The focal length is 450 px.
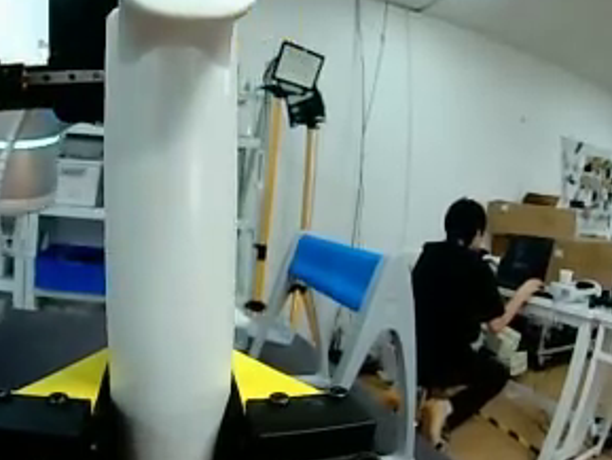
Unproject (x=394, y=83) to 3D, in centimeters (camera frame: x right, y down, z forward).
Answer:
(70.0, -104.0, 315.3)

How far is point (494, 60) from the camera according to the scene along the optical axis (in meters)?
3.556

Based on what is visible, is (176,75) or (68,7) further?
(68,7)

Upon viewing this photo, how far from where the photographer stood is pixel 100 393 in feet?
0.242

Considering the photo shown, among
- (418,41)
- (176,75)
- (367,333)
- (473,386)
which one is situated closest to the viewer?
(176,75)

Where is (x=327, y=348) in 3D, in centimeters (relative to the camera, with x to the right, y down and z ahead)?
(16.7, 77.5, 290.1)

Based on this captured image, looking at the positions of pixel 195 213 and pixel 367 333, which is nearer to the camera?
pixel 195 213

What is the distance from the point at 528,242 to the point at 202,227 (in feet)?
8.070

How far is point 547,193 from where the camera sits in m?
3.889

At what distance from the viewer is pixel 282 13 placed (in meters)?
2.799

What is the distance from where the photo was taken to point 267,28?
2.767m

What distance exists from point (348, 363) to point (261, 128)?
6.476ft

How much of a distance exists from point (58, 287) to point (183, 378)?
2193mm

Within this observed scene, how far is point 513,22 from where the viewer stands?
3.177 m

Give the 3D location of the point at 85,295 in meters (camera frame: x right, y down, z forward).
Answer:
(-1.047, 0.336, 1.963)

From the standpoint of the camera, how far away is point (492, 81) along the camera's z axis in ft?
11.633

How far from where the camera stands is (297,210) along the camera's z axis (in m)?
2.905

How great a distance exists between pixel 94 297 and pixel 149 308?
217.4 centimetres

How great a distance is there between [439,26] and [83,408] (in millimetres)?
3827

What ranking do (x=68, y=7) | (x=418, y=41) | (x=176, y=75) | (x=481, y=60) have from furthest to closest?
(x=481, y=60), (x=418, y=41), (x=68, y=7), (x=176, y=75)

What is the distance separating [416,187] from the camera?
3.267 metres

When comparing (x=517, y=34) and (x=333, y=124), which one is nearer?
(x=333, y=124)

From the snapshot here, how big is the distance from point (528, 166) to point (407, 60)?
5.146 feet
